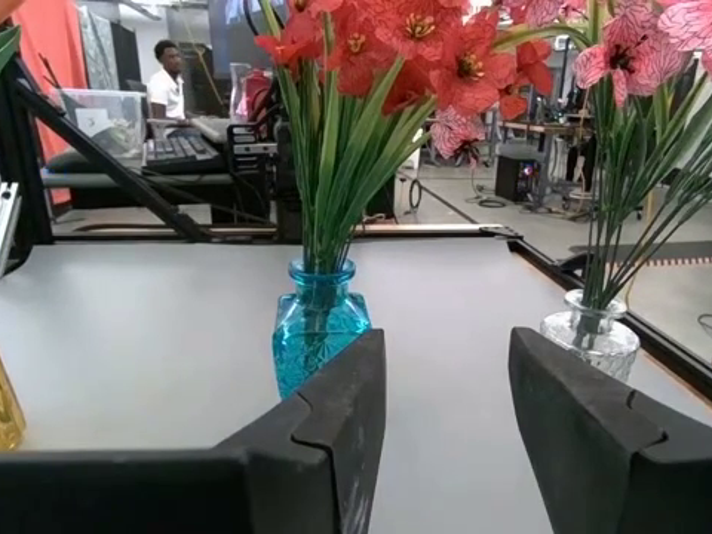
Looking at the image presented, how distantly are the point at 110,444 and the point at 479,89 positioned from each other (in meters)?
0.334

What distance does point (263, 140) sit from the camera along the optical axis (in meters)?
0.572

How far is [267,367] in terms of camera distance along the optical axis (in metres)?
0.443

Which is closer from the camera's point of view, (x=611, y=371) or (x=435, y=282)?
(x=611, y=371)

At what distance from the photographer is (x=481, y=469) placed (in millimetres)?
317

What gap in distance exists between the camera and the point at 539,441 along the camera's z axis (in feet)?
0.275

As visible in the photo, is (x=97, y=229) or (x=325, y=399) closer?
(x=325, y=399)

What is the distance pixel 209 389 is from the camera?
0.411 meters

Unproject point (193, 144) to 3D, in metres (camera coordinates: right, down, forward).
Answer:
(-0.403, -0.307, 1.247)

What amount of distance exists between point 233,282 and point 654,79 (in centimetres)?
54.3

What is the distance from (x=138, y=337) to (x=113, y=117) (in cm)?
91.4

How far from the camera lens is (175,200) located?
1077 mm

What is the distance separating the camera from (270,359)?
454 mm

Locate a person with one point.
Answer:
[165, 67]

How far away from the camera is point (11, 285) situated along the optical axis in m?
0.615

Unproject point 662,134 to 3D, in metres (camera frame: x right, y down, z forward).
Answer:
(0.173, -0.075, 0.254)

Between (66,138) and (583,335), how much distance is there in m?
0.694

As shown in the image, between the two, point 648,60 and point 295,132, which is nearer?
point 648,60
